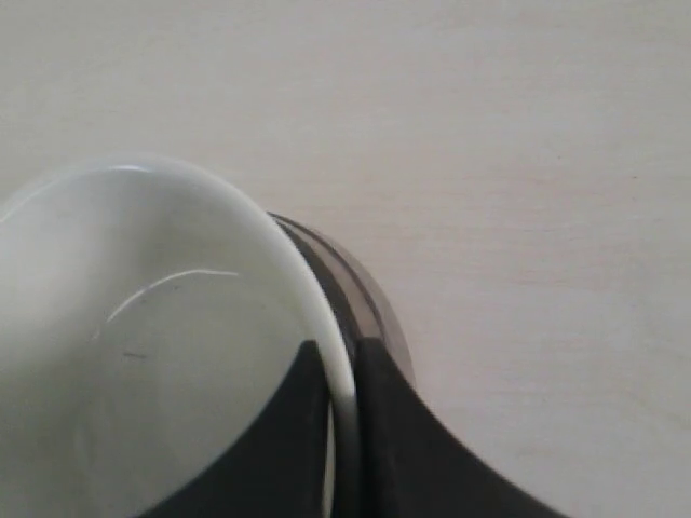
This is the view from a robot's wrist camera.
1. Give me the range from the camera to the white bowl at [140, 345].
15.6 cm
2. Estimate depth: point [612, 46].
21.2 cm
3. Estimate the real-world distance between the white bowl at [140, 345] and point [612, 46].
20.4 cm
4. What's the z-distance of point [117, 474] from the camera?
15.0 cm
